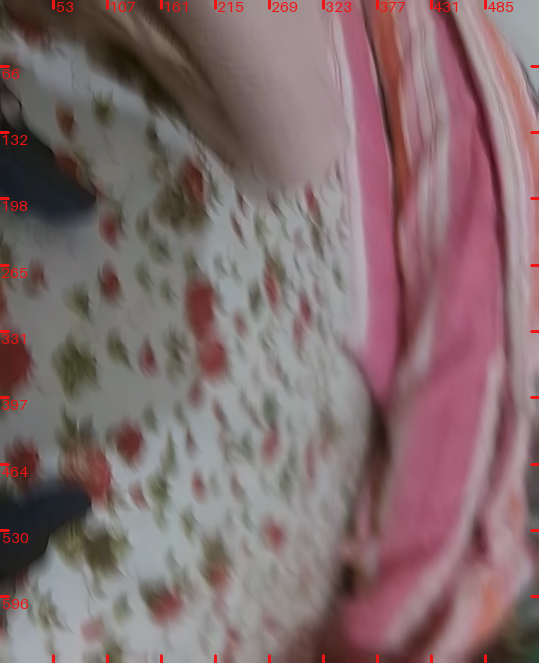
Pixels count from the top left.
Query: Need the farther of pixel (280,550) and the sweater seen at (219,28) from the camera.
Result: pixel (280,550)
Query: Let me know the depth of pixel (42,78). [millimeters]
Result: 88
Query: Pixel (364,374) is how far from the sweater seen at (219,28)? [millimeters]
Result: 320
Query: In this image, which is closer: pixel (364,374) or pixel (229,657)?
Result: pixel (229,657)
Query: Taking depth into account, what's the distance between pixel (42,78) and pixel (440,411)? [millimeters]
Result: 360
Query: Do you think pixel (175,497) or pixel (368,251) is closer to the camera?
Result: pixel (175,497)
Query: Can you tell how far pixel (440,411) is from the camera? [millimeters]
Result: 328
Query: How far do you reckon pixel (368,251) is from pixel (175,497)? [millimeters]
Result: 267
